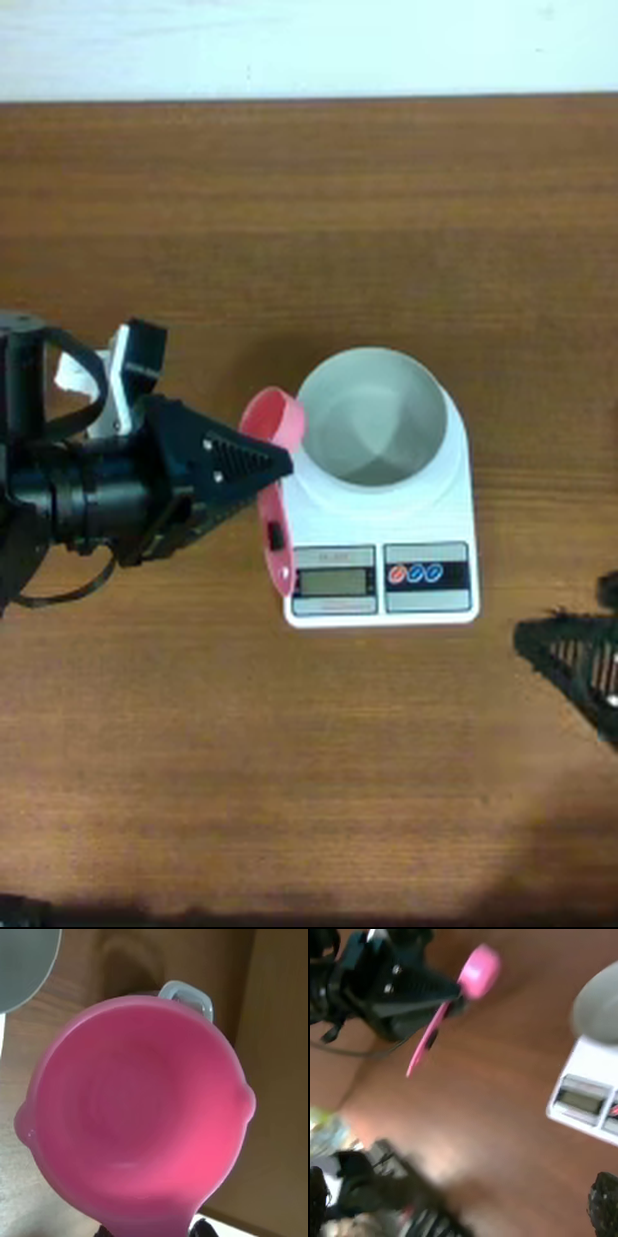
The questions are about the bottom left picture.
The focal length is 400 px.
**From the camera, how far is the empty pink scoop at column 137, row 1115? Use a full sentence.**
The distance between the camera and the empty pink scoop at column 137, row 1115 comes out to 8.9 cm.

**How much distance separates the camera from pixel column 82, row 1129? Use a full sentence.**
Along the camera's viewing axis, pixel column 82, row 1129 is 8.8 cm out.

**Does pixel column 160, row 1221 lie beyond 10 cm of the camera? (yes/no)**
no

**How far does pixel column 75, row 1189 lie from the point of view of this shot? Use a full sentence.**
In camera coordinates, pixel column 75, row 1189 has a depth of 8.5 cm.

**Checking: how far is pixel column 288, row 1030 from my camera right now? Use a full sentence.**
The camera is separated from pixel column 288, row 1030 by 89.1 cm.

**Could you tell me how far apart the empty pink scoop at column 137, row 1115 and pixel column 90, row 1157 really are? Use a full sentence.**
Between the empty pink scoop at column 137, row 1115 and pixel column 90, row 1157, the distance is 1.4 cm.

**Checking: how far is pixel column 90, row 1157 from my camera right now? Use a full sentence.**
From the lens, pixel column 90, row 1157 is about 8.7 cm away.

